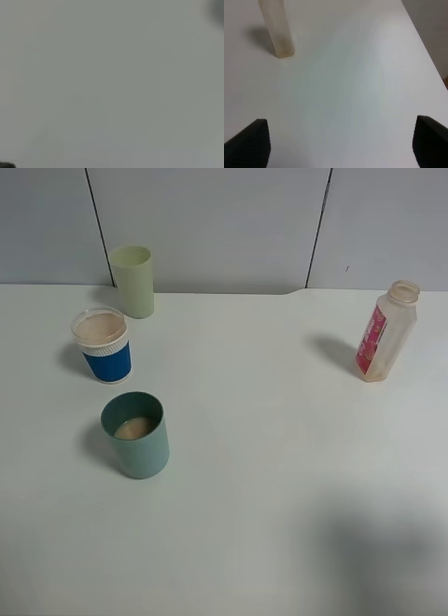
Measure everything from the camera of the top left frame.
Prompt: Is the separation between pixel column 101, row 153 and the camera under 90 cm? (Y/N)
Response: Y

Prompt: For pixel column 21, row 73 and pixel column 25, row 159, which is farther from the camera? Answer in a sentence.
Response: I think pixel column 21, row 73.

Prompt: What's the distance from my viewpoint to pixel column 146, row 87? Tell me briefly.
Response: About 40.7 cm.

Prompt: Work out how far pixel column 146, row 87 is from pixel column 21, row 73. Tell me briefly.
Response: Roughly 13.3 cm in a straight line.

Prompt: Say the depth of pixel column 108, row 77. Tell me briefly.
Response: Somewhere near 42.0 cm.

Prompt: Camera-to-pixel column 33, row 123 range? Tell me briefly.
Response: Roughly 39.0 cm.

Prompt: Camera distance of pixel column 171, row 121? Answer in a sentence.
Response: I'd estimate 37.9 cm.

